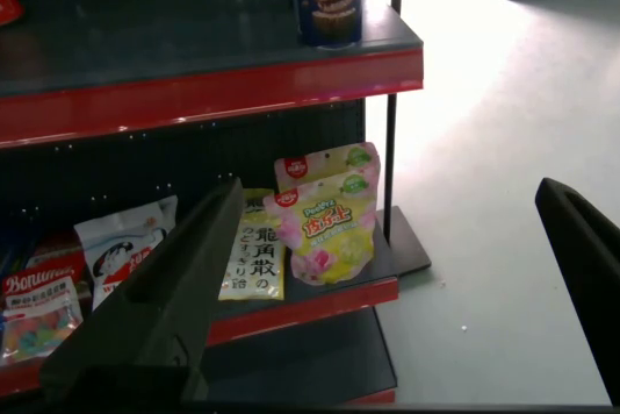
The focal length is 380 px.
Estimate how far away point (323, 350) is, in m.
1.009
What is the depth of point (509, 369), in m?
1.142
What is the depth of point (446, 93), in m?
2.221
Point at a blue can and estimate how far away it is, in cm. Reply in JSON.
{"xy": [330, 13], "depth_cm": 34.6}
